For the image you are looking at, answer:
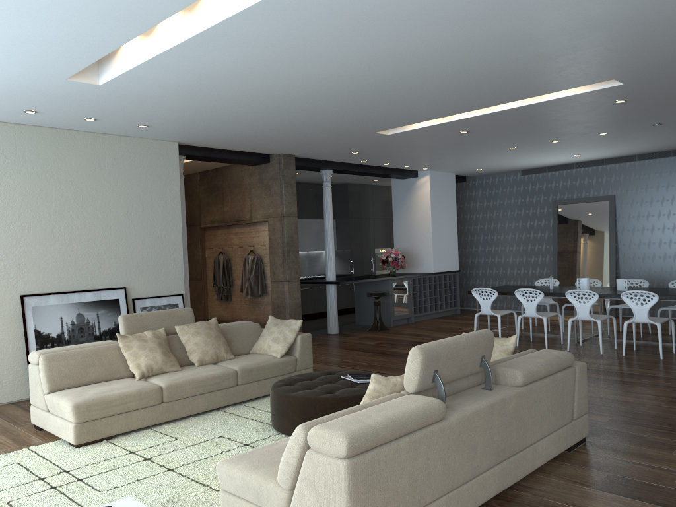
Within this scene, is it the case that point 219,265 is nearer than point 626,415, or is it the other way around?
point 626,415

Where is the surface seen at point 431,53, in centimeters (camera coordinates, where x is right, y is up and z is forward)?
(73, 157, 459)

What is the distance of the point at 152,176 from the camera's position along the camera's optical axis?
746cm

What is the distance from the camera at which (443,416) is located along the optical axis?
2.99 m

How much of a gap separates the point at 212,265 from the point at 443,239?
4722mm

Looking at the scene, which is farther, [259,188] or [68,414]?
[259,188]

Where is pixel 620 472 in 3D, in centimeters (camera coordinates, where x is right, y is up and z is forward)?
(179, -139, 372)

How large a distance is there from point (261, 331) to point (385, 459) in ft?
13.6

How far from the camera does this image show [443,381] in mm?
3354

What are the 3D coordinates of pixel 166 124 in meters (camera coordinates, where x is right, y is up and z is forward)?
(-1.96, 1.47, 6.68)

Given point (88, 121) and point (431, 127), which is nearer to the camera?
point (88, 121)

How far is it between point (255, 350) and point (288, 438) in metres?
2.95

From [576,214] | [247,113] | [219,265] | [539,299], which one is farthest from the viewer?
[576,214]

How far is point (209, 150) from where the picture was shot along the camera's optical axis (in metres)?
8.42

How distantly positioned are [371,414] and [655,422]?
3.08 metres

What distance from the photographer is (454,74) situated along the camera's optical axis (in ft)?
17.0

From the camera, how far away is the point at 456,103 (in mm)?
6291

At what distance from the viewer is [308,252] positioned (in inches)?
532

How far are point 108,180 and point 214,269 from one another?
11.9ft

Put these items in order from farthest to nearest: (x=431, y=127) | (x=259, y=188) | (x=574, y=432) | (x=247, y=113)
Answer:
1. (x=259, y=188)
2. (x=431, y=127)
3. (x=247, y=113)
4. (x=574, y=432)

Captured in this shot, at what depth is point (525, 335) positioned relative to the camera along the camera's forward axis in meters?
9.25

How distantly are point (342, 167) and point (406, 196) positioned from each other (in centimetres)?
227

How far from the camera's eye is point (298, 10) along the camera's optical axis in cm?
367
